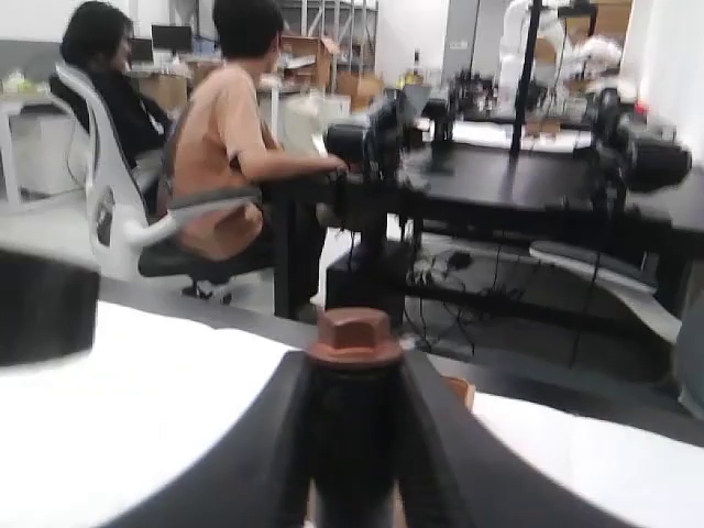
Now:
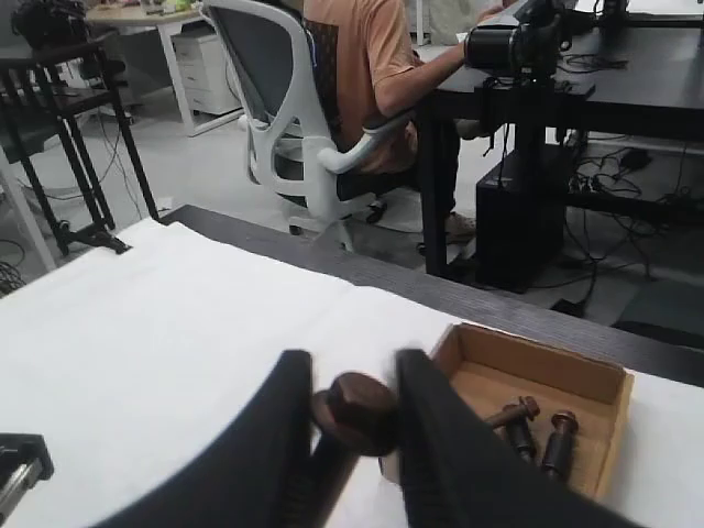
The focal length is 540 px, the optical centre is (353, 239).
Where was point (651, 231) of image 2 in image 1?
[476, 321]
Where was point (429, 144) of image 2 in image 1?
[284, 225]
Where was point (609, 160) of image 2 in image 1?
[439, 258]
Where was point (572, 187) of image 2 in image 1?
[409, 279]
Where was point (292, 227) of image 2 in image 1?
hidden
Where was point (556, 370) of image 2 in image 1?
hidden
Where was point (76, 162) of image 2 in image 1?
out of view
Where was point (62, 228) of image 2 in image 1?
out of view
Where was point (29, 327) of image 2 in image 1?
out of view
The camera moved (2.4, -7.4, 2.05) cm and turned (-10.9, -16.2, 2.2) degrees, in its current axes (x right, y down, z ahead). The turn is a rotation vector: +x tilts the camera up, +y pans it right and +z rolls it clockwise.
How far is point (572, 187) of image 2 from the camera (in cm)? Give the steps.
In image 1: (409, 279)
Lens distortion: small
Corrected for the turn = (409, 279) rotated by (10.9, 16.2, -2.2) degrees = (573, 169)
Shift in y = 169 - 187 = -18 px
Pixels from centre = 169 - 239 = -70 px
Depth = (focal length * move down - pixels from centre * move ahead) / shift = (540 * (-7.4) - (-70) * 2.05) / (-18) = (-3996 - (-143.5)) / (-18) = -3852.5 / (-18) = 214.0 cm
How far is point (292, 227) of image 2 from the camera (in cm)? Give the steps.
In image 1: hidden, so can't triangulate
Depth: about 229.4 cm
